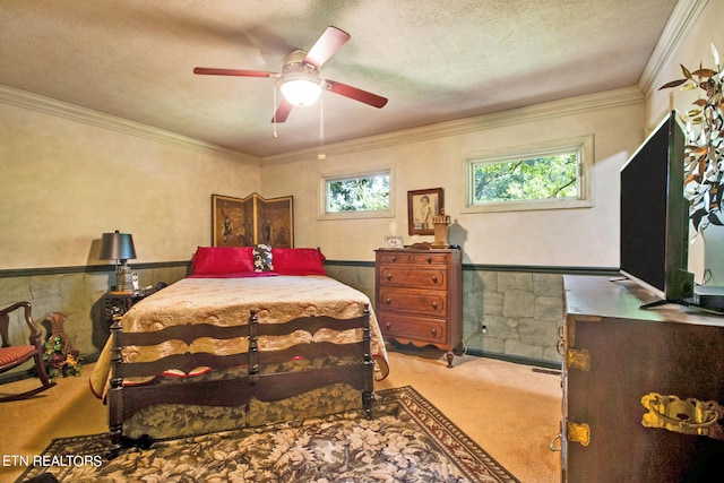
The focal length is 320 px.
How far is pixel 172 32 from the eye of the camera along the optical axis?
2115mm

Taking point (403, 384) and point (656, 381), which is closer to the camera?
point (656, 381)

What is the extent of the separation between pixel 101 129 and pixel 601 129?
16.8 feet

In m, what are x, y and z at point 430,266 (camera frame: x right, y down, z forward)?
(0.70, 0.25, 3.32)

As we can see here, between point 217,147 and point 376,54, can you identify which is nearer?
point 376,54

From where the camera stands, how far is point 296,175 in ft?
16.2

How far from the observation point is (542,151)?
11.0ft

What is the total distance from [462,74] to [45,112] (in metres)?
3.92

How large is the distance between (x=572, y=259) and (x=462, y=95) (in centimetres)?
193

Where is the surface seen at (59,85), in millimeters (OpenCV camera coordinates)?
(-2659, -1372, 2852)

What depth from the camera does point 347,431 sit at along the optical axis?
2102 millimetres

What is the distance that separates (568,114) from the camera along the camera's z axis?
10.5 feet

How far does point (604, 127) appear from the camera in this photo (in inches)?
120

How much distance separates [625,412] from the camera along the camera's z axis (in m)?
0.95

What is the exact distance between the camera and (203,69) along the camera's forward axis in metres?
1.97

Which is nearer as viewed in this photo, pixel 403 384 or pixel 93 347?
pixel 403 384

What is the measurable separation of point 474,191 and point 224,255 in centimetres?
315

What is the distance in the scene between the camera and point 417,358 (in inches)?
140

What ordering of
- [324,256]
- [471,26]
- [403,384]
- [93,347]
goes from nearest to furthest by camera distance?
[471,26] → [403,384] → [93,347] → [324,256]

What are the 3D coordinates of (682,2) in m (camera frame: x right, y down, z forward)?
(1.80, -1.34, 1.82)

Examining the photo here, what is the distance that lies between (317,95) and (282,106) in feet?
1.56

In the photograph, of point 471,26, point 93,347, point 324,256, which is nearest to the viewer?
point 471,26

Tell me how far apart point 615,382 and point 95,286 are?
4.37 metres
